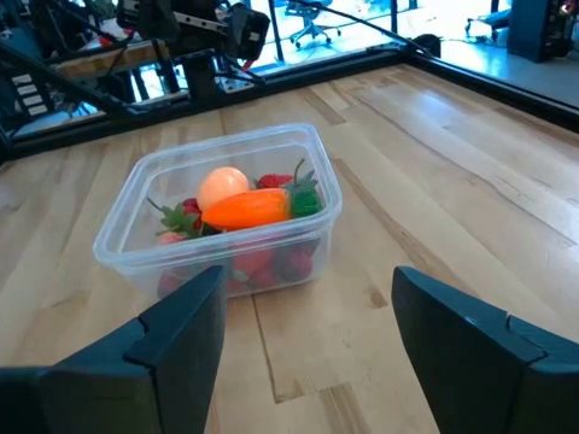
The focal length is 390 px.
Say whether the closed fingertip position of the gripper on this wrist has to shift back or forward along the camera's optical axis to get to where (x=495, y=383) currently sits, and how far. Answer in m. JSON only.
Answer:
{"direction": "back", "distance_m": 0.043}

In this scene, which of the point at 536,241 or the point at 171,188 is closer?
the point at 536,241

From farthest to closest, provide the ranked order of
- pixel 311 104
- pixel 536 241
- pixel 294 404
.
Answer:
pixel 311 104 → pixel 536 241 → pixel 294 404

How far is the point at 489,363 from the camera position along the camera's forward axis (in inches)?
2.67

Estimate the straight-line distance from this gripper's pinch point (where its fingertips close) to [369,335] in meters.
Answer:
0.151

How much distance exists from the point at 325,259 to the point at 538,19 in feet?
12.422

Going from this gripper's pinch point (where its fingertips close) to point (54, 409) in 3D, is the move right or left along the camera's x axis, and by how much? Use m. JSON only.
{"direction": "left", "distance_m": 0.030}

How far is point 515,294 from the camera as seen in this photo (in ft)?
0.819

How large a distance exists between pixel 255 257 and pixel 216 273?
155 millimetres

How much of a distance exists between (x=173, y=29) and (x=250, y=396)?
425mm

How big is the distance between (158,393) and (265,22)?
52.8 centimetres

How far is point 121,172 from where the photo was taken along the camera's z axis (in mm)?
536

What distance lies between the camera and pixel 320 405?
0.695 ft

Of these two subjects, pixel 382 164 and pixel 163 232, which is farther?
pixel 382 164

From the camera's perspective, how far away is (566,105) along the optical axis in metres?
0.422

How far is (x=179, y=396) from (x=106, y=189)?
0.486 m

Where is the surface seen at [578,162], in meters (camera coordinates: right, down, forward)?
(0.264, -0.050, 0.360)

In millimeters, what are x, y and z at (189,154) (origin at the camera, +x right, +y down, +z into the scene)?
(-93, -58, 367)

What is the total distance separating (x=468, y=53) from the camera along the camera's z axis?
11.874 feet

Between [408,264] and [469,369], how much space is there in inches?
8.78

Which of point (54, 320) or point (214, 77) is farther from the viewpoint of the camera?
point (214, 77)

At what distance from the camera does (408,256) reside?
0.297 meters

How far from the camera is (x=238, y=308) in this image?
11.16 inches

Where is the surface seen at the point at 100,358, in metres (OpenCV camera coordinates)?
(-0.028, 0.021, 0.058)

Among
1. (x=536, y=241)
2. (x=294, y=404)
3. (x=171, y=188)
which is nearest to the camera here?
(x=294, y=404)

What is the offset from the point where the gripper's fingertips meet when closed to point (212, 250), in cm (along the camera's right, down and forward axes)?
(-5.5, 0.2, 13.0)

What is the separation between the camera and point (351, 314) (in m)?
0.261
